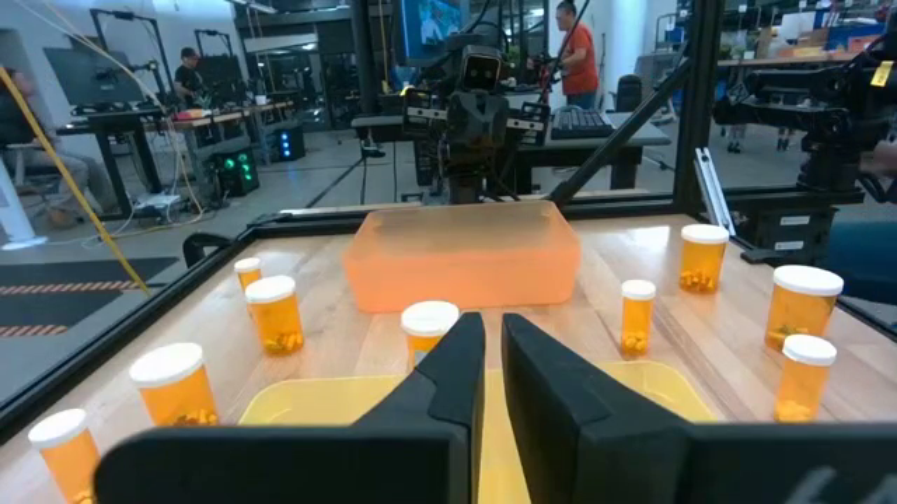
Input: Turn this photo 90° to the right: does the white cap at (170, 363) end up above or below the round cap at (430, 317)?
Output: above
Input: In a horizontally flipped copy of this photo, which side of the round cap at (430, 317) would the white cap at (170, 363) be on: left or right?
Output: right
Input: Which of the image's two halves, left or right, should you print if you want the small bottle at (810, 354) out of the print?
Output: left
